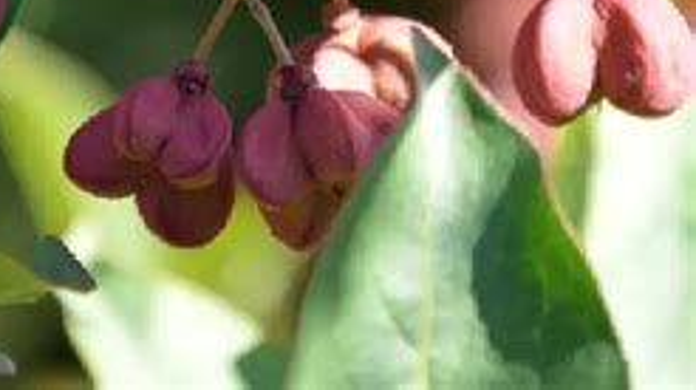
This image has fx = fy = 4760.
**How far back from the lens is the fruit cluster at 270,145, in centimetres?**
about 35.1 centimetres

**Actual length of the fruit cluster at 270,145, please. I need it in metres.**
about 0.026 metres

